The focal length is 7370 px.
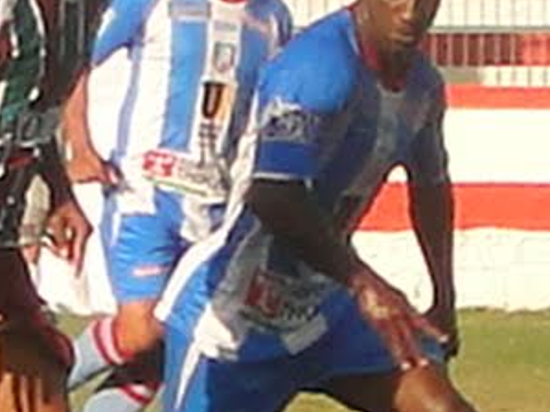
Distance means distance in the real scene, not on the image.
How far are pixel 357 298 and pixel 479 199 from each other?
72.6 ft

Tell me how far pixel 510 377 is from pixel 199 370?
15.0 metres

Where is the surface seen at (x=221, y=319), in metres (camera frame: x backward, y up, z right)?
(-16.76, -0.26, -0.12)

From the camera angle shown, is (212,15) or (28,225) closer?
(28,225)

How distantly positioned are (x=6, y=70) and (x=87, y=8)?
0.34 metres

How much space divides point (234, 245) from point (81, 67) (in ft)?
4.44

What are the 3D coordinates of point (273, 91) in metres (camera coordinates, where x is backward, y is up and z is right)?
(-16.13, 0.25, 0.00)

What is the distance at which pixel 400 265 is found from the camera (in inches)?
1478

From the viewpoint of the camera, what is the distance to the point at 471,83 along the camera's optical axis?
128 feet

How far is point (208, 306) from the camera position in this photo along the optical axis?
55.2ft

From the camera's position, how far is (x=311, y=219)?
52.2 feet

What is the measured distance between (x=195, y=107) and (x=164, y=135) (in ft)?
0.68

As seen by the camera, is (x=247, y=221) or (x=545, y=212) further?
(x=545, y=212)

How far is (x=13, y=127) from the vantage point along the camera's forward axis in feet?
50.2

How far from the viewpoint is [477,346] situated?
34.5 metres

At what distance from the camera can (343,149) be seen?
53.5 feet

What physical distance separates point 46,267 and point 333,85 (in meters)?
19.8

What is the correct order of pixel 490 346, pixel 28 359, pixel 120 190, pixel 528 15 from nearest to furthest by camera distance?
1. pixel 28 359
2. pixel 120 190
3. pixel 490 346
4. pixel 528 15

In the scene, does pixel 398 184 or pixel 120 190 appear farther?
pixel 398 184

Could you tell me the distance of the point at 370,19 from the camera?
16.1 meters

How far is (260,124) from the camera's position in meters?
16.1

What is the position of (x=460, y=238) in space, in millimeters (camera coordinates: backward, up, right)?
(-37787, -165, 952)

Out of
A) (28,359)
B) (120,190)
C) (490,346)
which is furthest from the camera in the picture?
(490,346)
